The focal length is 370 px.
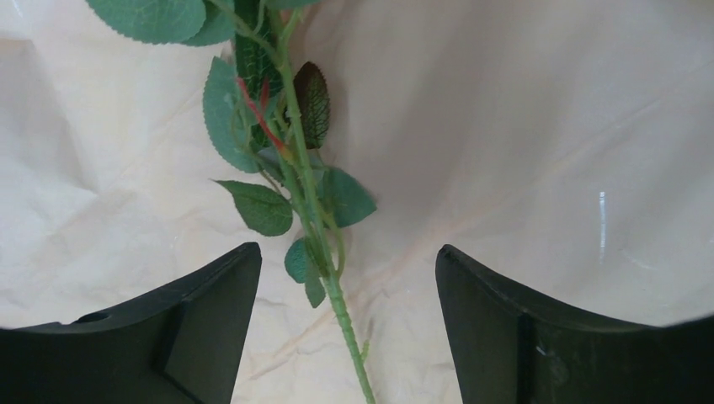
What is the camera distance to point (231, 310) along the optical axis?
0.380 ft

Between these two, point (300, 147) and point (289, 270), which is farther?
point (289, 270)

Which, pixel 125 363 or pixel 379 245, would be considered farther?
pixel 379 245

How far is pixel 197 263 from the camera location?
0.204m

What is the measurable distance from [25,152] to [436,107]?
216 mm

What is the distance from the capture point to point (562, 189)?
0.158 m

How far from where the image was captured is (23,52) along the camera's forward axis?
0.591 ft

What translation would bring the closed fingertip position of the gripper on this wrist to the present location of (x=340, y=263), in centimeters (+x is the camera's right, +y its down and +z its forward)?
(-0.3, 1.1, 3.7)

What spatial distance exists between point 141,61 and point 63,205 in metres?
0.096

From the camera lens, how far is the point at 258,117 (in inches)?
5.36

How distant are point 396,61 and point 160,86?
0.115 m

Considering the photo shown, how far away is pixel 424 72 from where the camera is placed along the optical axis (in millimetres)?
153

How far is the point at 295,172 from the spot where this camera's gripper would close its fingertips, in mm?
40

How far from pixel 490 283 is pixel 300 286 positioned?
0.123m

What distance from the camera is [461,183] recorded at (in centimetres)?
16.6

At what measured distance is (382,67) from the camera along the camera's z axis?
155 mm

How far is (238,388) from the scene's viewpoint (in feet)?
0.740

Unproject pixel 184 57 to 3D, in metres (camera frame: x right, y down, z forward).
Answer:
(-0.079, -0.070, 0.169)

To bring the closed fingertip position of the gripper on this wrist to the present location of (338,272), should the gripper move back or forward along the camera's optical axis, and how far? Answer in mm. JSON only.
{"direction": "forward", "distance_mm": 35}

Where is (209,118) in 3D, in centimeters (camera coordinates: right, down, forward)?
(-6.8, -4.2, 17.3)

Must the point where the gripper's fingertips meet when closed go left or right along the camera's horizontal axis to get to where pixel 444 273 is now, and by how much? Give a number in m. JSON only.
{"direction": "right", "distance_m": 0.037}

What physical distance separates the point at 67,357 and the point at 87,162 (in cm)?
18.6

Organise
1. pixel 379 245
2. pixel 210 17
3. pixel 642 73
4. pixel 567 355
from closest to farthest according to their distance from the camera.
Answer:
pixel 567 355 < pixel 210 17 < pixel 642 73 < pixel 379 245

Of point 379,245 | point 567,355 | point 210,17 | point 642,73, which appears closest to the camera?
point 567,355

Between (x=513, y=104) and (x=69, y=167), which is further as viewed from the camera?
(x=69, y=167)

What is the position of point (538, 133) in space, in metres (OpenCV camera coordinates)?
(0.078, -0.031, 0.152)

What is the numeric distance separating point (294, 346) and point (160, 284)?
85 millimetres
